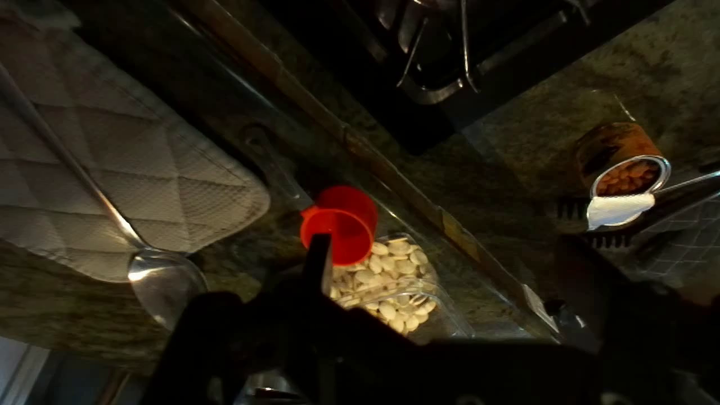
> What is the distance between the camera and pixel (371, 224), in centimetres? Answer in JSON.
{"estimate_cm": 29.2}
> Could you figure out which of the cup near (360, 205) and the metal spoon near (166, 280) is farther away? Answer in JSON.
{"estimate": "metal spoon"}
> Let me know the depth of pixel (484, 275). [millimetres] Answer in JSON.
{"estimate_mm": 426}
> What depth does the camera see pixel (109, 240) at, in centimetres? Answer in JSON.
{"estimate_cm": 33.4}
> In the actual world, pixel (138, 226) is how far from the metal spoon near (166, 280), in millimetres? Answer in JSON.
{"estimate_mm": 60}
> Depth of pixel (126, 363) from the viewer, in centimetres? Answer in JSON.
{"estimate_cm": 55.0}
